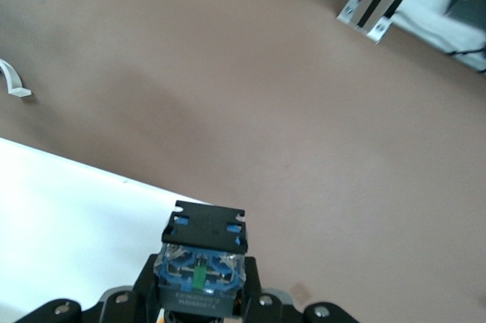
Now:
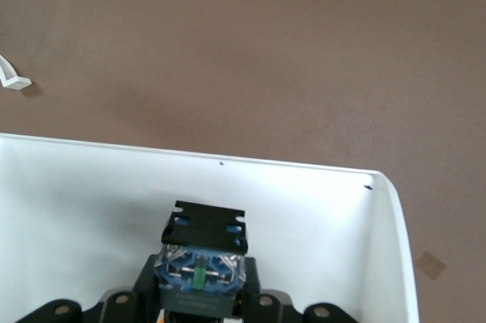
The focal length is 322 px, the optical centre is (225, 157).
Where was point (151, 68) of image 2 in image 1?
[124, 100]
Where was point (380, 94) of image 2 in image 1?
[290, 153]
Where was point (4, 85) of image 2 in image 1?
[9, 92]
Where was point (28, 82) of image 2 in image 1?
[29, 93]
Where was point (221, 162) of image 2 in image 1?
[128, 181]
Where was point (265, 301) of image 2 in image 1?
on the gripper
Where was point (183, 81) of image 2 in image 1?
[146, 115]
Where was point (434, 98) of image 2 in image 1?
[329, 163]
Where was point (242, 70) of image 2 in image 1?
[191, 115]
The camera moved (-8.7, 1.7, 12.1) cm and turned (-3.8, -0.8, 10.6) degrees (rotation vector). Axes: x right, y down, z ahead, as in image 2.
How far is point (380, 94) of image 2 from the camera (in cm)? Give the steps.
Same point in image 1: (290, 153)
Lens distortion: small
Without the rotation = (290, 153) rotated by (3.8, 0.8, -10.6) degrees = (291, 119)
Disparity in x = 291 − 380 = -89 px
Pixels from centre = 291 − 225 = 66 px
Depth = (focal length × move right − pixels from centre × move ahead) / disparity = (322 × (-8.7) − 66 × 12.1) / (-89) = (-2801.4 − 798.6) / (-89) = -3600 / (-89) = 40.4 cm
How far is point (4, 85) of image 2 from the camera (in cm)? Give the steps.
Same point in image 1: (9, 92)
Lens distortion: small
Without the rotation = (9, 92) rotated by (3.8, 0.8, -10.6) degrees = (3, 111)
Disparity in y = 111 − 85 = 26 px
Pixels from centre = 111 − 157 = -46 px
Depth = (focal length × move down − pixels from centre × move ahead) / disparity = (322 × 1.7 − (-46) × 12.1) / 26 = (547.4 − (-556.6)) / 26 = 1104 / 26 = 42.5 cm
